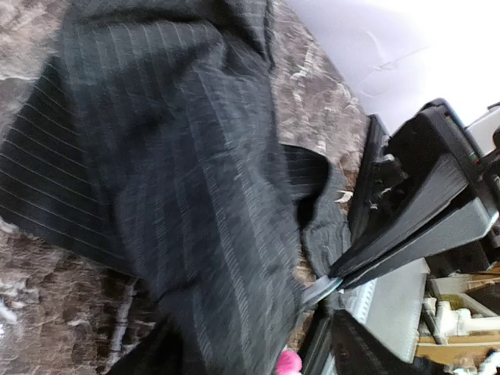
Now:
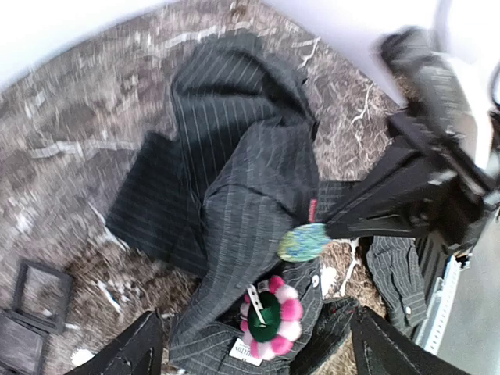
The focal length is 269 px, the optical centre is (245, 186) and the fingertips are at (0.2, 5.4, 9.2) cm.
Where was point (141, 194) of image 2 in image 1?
[31, 150]
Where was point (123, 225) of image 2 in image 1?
[6, 196]
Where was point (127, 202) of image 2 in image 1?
[13, 161]
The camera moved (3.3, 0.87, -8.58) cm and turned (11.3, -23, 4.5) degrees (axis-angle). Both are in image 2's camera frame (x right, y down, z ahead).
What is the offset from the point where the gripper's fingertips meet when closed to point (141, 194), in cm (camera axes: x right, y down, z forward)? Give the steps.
Match in image 1: (31, 150)
Lens distortion: too large to triangulate
Estimated depth ≈ 30.2 cm
Right of the camera ≈ -12.4 cm
Down from the camera ≈ 1.0 cm
From the fingertips = (right, down, depth) - fingertips = (-12.4, 1.0, 30.2) - (0.2, 5.4, 9.2) = (-12.6, -4.4, 21.0) cm
If I closed now, would that point be between the fingertips? no
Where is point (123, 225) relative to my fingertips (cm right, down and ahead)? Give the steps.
Match in image 1: (6, 196)
Lens distortion: too large to triangulate
Estimated depth ≈ 28.0 cm
Right of the camera ≈ -13.8 cm
Down from the camera ≈ 4.4 cm
From the fingertips = (right, down, depth) - fingertips = (-13.8, 4.4, 28.0) - (0.2, 5.4, 9.2) = (-14.0, -1.0, 18.8) cm
If I closed now, would that point be between the fingertips? no
